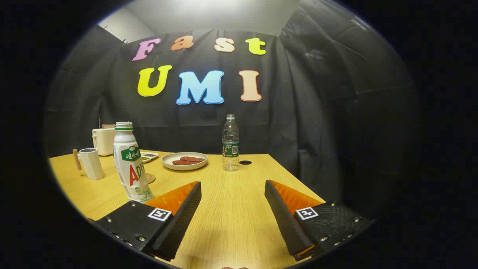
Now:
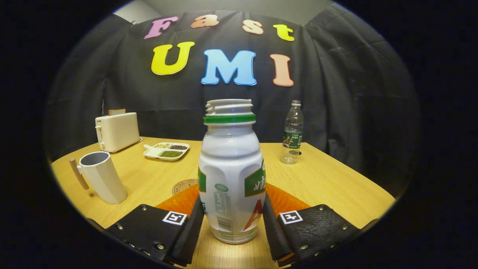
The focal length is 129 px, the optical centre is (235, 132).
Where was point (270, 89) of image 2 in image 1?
[238, 105]
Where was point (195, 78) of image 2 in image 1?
[171, 99]
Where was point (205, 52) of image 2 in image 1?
[180, 75]
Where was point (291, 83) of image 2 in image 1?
[259, 97]
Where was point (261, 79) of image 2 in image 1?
[229, 97]
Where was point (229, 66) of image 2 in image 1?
[199, 86]
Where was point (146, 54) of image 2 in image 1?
[133, 76]
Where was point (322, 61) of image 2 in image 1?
[292, 71]
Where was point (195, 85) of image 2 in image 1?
[171, 106]
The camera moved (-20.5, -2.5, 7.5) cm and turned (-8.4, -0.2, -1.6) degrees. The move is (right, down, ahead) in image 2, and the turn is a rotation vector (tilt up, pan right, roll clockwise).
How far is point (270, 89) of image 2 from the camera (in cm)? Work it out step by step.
In image 1: (238, 105)
Lens distortion: too large to triangulate
Estimated depth ≈ 78.5 cm
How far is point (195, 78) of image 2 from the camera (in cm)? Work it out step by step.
In image 1: (171, 99)
Lens distortion: too large to triangulate
Estimated depth ≈ 71.9 cm
